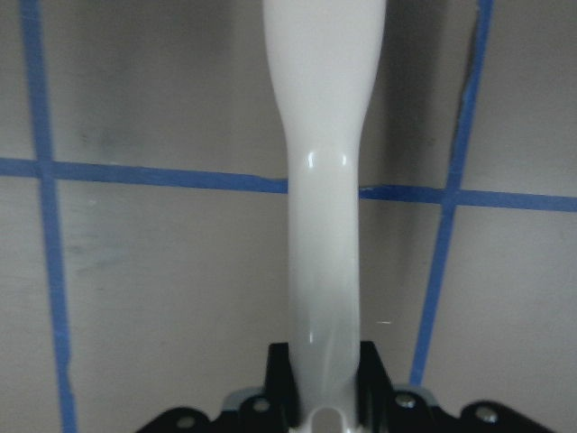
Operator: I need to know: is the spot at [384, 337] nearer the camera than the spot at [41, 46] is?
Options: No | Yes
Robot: No
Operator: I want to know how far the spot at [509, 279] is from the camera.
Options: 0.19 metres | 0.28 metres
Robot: 0.28 metres
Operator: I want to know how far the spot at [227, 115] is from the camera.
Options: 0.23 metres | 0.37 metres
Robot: 0.23 metres
